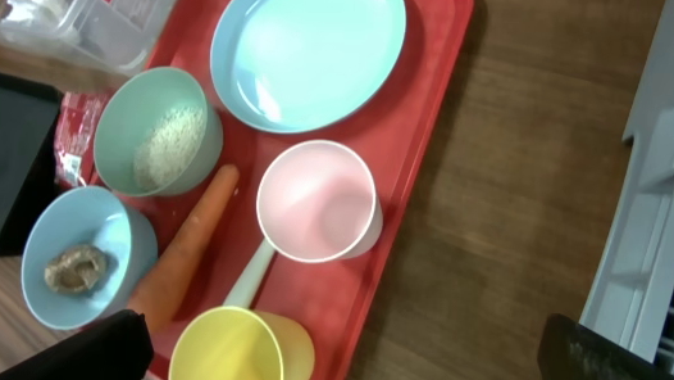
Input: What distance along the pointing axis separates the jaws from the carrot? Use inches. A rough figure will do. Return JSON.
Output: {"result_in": 7}
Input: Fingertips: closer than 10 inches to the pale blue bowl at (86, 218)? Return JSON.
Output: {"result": false}
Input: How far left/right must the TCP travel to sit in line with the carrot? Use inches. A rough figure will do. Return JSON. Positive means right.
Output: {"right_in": -6}
